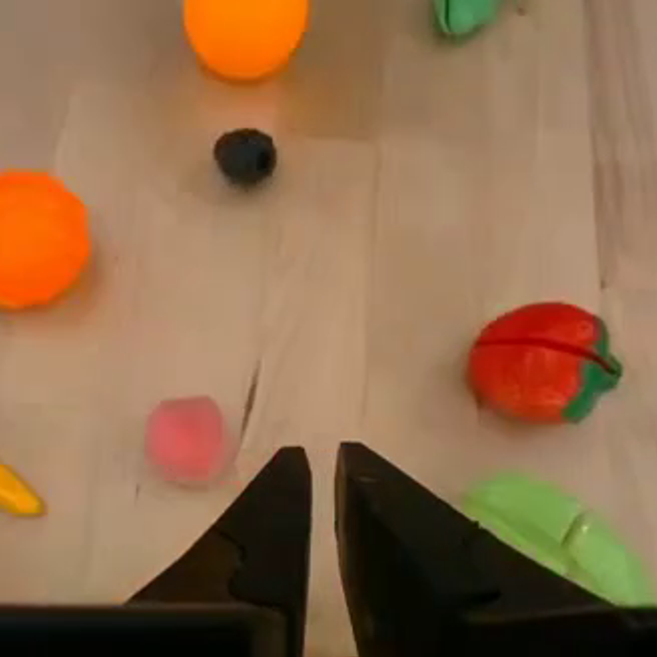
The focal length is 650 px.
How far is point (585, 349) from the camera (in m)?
0.213
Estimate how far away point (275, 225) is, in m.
0.273
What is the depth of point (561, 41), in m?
0.308
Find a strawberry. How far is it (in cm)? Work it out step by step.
Pixel: (541, 365)
Edges: (544, 303), (544, 423)
Apparent size = 423 - 303 = 120 px
True size ≈ 4.2 cm
Distance from the camera = focal length * true size / apparent size = 650 * 4.2 / 120 = 22.8 cm
